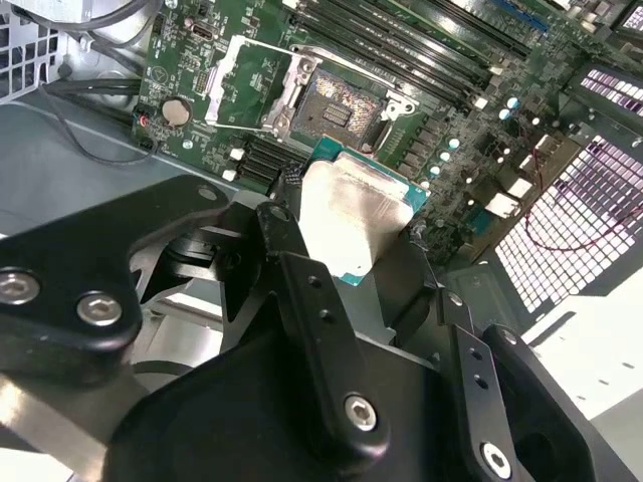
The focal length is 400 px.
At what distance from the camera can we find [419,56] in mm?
279

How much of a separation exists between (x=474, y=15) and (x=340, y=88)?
0.100m

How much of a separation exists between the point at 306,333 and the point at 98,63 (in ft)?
1.069

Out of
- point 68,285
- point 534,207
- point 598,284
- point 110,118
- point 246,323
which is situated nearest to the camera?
point 68,285

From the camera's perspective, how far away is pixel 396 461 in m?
0.064

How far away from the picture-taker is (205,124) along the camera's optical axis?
0.313 metres

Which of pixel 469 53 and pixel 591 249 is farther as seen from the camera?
pixel 469 53

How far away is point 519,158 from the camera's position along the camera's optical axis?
313 mm

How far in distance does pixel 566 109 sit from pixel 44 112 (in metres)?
0.397

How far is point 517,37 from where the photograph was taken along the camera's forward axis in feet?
0.890

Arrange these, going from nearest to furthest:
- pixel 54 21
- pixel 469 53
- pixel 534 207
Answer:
pixel 54 21, pixel 469 53, pixel 534 207

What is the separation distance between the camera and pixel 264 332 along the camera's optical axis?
0.257 feet

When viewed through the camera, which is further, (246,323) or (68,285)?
(246,323)

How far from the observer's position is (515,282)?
296 millimetres

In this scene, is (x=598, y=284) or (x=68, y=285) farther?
(x=598, y=284)

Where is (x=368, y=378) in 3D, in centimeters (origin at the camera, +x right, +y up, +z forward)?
(0.8, -2.4, 6.8)

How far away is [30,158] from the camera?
261 mm

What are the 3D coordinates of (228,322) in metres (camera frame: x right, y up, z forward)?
(-0.024, -0.022, 0.104)

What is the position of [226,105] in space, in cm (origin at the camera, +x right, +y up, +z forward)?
(-7.1, 10.2, 30.5)

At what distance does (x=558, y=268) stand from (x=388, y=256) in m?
0.178

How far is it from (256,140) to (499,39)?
18.8 cm

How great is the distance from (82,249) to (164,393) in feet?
0.094

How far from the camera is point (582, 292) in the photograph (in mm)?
231
